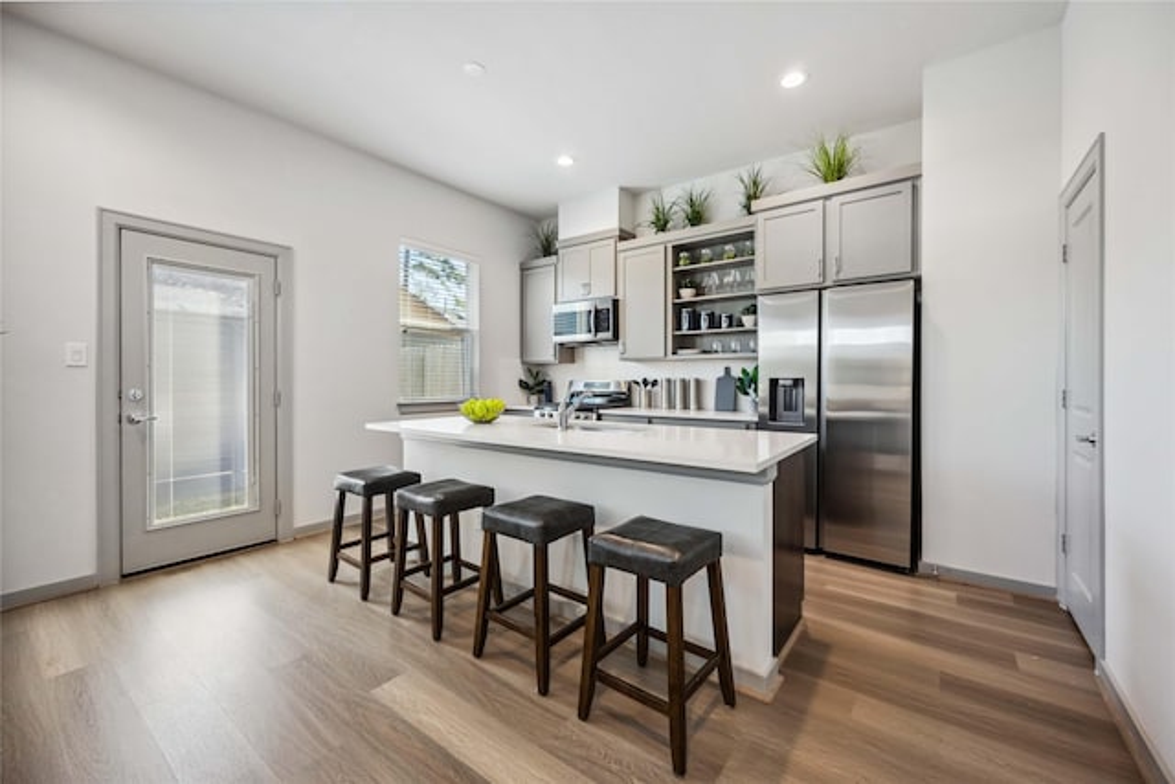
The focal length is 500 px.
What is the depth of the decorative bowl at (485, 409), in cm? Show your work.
Opposite edges: (459, 409), (505, 409)
Physical size ≈ 26.6 cm
Apparent size = 505 - 459 = 46 px
Distance = focal length * physical size / apparent size = 500 * 26.6 / 46 = 289.1 cm
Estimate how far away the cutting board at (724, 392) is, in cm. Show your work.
Opposite edges: (727, 366), (727, 412)
Physical size ≈ 39.8 cm
Apparent size = 412 - 366 = 46 px
Distance = focal length * physical size / apparent size = 500 * 39.8 / 46 = 432.6 cm
